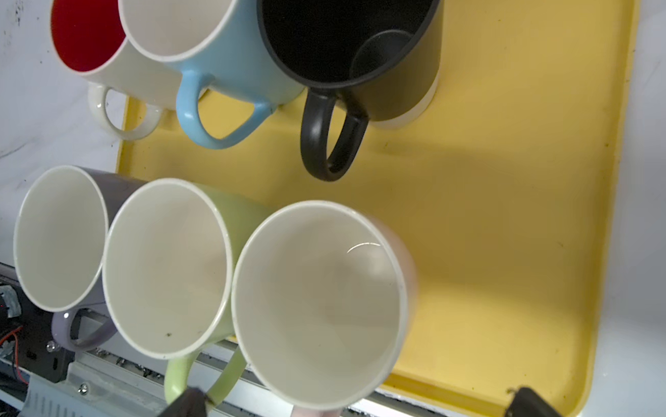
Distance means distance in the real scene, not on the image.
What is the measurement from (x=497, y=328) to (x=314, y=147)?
0.508 ft

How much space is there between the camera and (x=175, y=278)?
218 mm

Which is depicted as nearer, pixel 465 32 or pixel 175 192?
pixel 175 192

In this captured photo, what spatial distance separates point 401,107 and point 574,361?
17.2 centimetres

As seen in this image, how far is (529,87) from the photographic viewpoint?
210mm

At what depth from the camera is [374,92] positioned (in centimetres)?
16.0

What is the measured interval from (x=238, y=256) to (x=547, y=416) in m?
0.132

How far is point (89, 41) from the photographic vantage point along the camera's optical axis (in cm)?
26.7

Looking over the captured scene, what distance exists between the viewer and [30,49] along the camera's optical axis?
40.4 centimetres

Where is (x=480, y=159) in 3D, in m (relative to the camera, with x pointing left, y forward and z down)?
(-0.097, 0.219, -0.030)

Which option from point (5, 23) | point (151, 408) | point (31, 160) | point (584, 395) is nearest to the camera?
point (584, 395)

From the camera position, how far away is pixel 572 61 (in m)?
0.202

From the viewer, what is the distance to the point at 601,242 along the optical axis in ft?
0.606

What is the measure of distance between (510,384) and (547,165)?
0.422 ft

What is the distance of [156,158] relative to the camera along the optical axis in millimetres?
323

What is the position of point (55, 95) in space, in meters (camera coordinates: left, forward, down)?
(0.292, 0.383, -0.111)

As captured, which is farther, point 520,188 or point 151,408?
point 151,408
